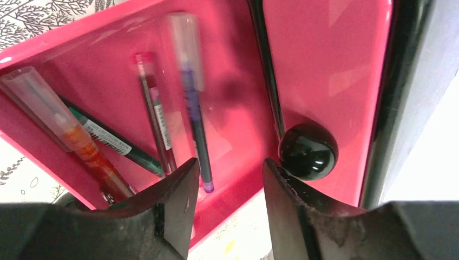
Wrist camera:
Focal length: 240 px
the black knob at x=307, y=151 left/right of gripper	Right.
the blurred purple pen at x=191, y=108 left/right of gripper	Left.
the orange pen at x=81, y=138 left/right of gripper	Left.
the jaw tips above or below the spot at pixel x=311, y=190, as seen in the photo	Above.
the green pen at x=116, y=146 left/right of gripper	Left.
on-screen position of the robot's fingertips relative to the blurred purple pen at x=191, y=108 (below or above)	Below.
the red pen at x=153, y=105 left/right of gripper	Left.
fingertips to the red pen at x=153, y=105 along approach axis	2 cm.
